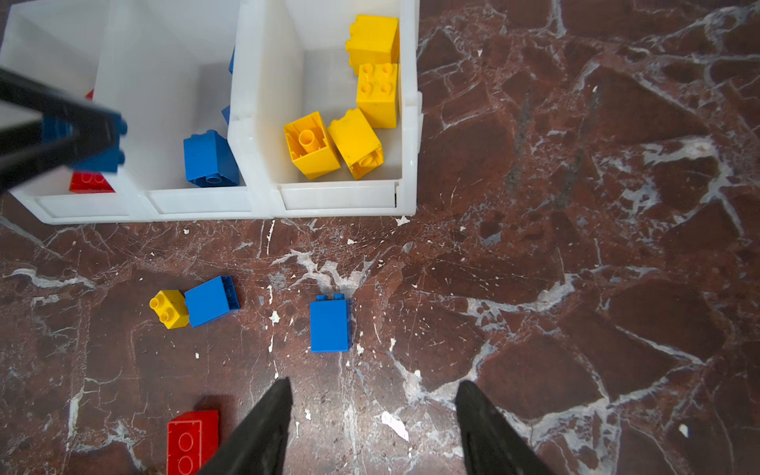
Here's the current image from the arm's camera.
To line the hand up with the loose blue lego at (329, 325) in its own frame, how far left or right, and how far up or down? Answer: Aligning the claw with the loose blue lego at (329, 325) in the end effector's frame takes 3.7 centimetres to the left and 7.1 centimetres down.
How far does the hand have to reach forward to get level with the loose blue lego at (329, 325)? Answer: Estimated 10.5 centimetres.
